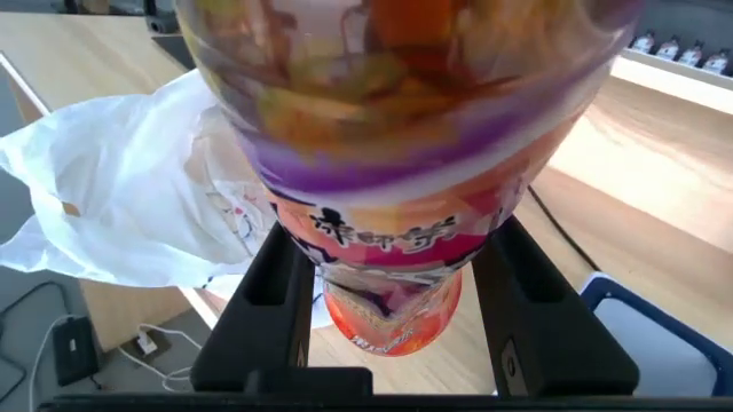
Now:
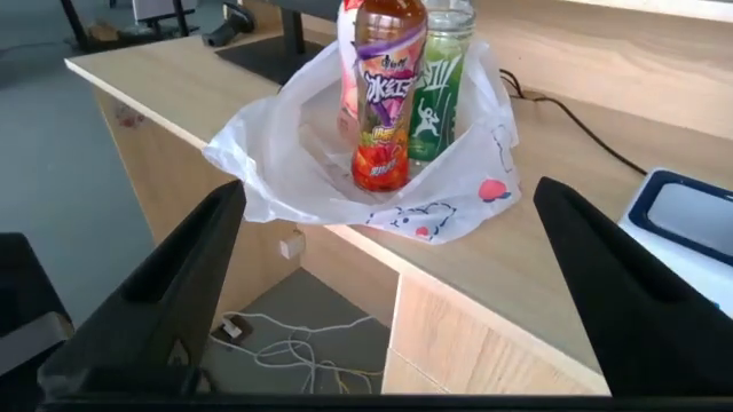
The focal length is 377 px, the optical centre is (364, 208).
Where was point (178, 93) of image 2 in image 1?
[81, 72]
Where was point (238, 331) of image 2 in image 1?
[153, 346]
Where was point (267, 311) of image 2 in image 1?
[191, 329]
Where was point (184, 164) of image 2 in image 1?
hidden
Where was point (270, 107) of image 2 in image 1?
[137, 106]
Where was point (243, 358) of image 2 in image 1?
[150, 379]
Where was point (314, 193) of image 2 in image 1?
[151, 229]
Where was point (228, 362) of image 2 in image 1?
[132, 381]
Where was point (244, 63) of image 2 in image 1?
[177, 55]
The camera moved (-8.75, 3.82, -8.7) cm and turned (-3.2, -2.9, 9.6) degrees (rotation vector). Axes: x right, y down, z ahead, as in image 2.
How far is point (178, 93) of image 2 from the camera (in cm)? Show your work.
Same point in image 1: (81, 72)
Lens distortion: small
Without the rotation = (81, 72) rotated by (3.2, 2.9, -9.6) degrees = (85, 100)
Disparity in x = 85 - 178 = -93 px
Pixels from centre = 85 - 364 = -279 px
Depth = (focal length × move right - pixels from centre × move ahead) / disparity = (377 × (-8.75) - (-279) × (-8.7)) / (-93) = (-3298.75 - 2427.3) / (-93) = -5726.05 / (-93) = 61.6 cm
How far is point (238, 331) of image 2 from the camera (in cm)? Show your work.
Same point in image 1: (153, 346)
Lens distortion: small
Without the rotation = (153, 346) rotated by (3.2, 2.9, -9.6) degrees = (204, 350)
Disparity in x = 204 - 238 = -34 px
Pixels from centre = 204 - 364 = -160 px
Depth = (focal length × move right - pixels from centre × move ahead) / disparity = (377 × (-8.75) - (-160) × (-8.7)) / (-34) = (-3298.75 - 1392) / (-34) = -4690.75 / (-34) = 138.0 cm
